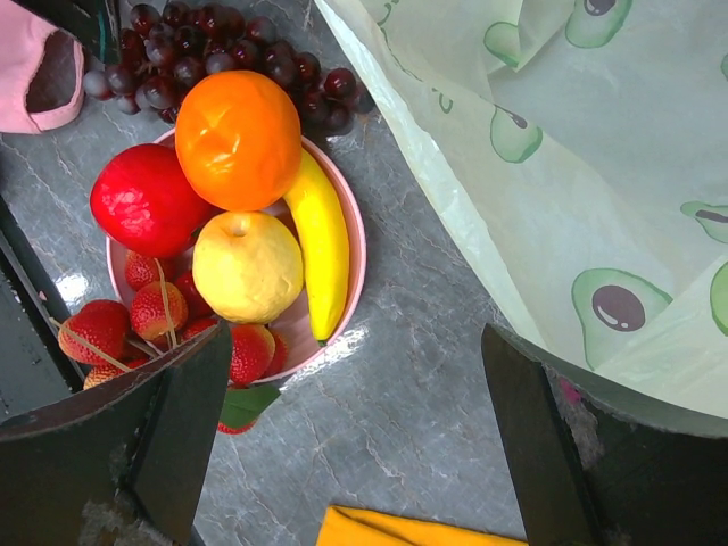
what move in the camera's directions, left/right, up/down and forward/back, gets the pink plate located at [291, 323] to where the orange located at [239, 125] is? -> 14 millimeters left; 122 millimeters up; 101 millimeters back
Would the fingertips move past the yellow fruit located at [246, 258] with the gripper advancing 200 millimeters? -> Yes
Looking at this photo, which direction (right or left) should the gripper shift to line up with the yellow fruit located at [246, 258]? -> Left
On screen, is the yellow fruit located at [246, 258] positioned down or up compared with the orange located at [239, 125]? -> Down
